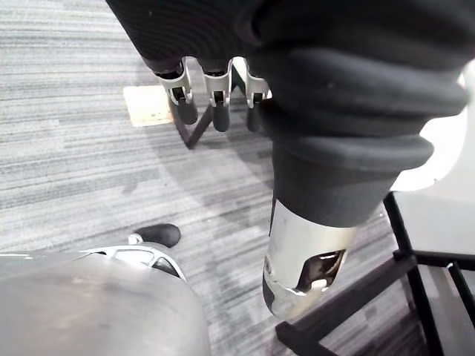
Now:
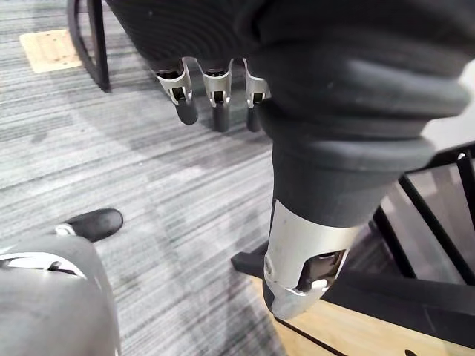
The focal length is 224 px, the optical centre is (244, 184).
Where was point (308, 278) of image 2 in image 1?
on the gripper
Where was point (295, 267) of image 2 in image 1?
on the gripper
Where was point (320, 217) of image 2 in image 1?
on the gripper
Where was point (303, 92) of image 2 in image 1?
on the gripper
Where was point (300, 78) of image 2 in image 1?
on the gripper
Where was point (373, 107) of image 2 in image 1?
on the gripper
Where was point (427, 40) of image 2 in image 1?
on the gripper
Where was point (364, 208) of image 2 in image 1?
on the gripper
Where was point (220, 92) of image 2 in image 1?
on the gripper
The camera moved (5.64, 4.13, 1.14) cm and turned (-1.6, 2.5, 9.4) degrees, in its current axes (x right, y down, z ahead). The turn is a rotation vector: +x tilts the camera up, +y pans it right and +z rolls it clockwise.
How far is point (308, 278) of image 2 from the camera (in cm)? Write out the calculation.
Same point in image 1: it moves with the camera, so can't triangulate
Depth by eye ≈ 7.8 cm
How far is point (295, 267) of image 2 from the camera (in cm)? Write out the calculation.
Same point in image 1: it moves with the camera, so can't triangulate
Depth by eye ≈ 7.6 cm
